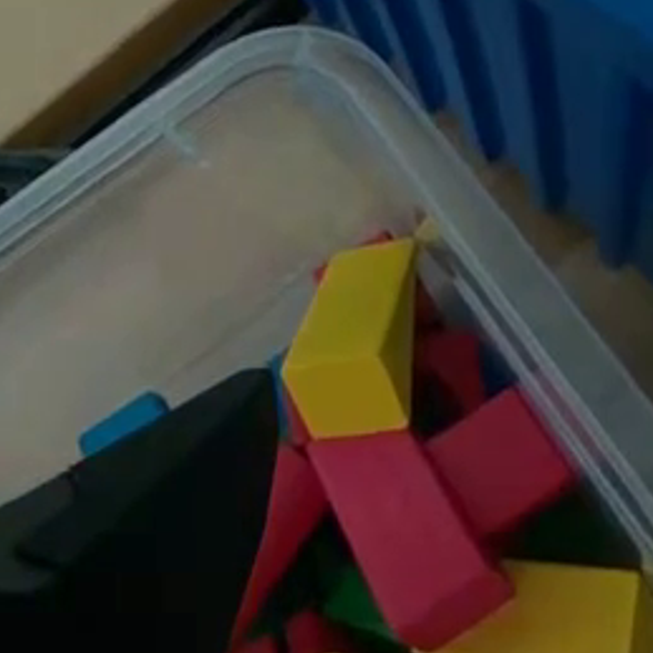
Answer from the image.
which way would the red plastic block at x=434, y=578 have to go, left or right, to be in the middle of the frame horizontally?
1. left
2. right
1.
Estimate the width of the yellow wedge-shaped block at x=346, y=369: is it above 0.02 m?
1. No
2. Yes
2.
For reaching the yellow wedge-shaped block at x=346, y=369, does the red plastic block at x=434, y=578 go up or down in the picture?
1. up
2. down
1.
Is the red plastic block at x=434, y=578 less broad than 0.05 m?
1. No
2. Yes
2.
